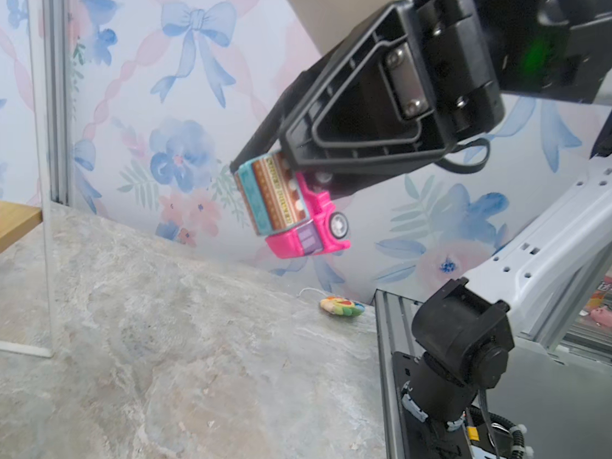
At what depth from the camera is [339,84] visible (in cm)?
16.9

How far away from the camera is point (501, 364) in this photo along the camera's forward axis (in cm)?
40.8

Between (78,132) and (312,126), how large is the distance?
0.796 metres

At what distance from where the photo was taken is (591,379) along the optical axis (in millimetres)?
664

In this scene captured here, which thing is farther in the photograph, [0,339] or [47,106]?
[47,106]

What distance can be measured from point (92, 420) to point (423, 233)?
1.993 feet

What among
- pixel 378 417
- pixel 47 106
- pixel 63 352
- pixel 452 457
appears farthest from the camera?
pixel 47 106

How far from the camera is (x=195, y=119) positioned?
0.717m

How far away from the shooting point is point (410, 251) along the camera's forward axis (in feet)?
2.429

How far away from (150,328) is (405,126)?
0.402m

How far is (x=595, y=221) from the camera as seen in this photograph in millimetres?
429

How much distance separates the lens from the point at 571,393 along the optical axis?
60.8cm

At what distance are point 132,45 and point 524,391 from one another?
2.783 ft

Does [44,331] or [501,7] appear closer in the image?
[501,7]

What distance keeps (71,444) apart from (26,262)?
0.342 meters

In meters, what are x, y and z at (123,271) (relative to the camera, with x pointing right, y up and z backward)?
(-0.300, -0.063, -0.556)

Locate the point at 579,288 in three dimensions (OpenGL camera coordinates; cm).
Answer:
(44.5, -9.9, -71.2)

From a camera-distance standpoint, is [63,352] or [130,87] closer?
[63,352]

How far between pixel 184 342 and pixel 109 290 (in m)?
0.154

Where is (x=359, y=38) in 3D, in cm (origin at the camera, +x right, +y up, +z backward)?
(2.0, 7.4, -17.3)

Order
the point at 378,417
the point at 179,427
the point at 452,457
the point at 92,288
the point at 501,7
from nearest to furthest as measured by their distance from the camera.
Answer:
the point at 501,7, the point at 179,427, the point at 452,457, the point at 378,417, the point at 92,288

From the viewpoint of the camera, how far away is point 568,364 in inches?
27.16

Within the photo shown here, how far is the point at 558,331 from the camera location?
73.6 cm
